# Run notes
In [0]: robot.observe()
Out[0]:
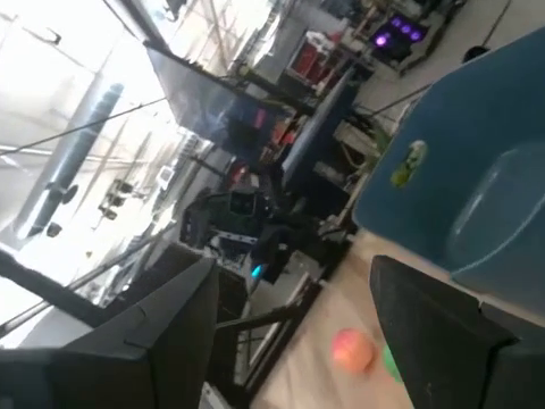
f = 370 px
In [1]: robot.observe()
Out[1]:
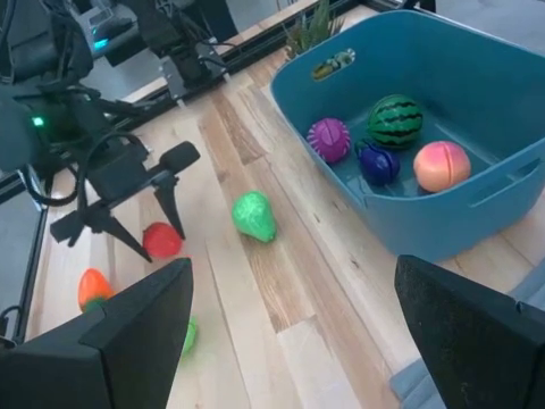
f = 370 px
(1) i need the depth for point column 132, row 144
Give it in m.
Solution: Roughly 0.39 meters from the viewpoint.
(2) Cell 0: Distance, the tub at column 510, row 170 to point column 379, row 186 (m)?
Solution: Best guess: 0.14 meters.
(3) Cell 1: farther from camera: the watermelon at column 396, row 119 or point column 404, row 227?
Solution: Looks like the watermelon at column 396, row 119.
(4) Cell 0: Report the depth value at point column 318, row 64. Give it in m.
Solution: I'd say 4.71 meters.
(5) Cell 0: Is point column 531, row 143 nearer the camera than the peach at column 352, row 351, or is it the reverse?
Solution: Pretty sure it's point column 531, row 143.
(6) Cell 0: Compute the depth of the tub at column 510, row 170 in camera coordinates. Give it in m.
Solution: I'd estimate 0.40 meters.
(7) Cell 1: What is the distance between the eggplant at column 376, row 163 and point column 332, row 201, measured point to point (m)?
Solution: Around 0.07 meters, point to point.
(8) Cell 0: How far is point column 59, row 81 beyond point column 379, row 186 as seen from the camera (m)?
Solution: By about 2.77 meters.
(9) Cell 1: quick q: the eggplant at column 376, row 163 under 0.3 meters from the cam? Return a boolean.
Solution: false
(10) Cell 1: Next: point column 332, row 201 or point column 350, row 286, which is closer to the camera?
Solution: Looks like point column 350, row 286.
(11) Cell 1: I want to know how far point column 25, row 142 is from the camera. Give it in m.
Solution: I'd estimate 0.32 meters.
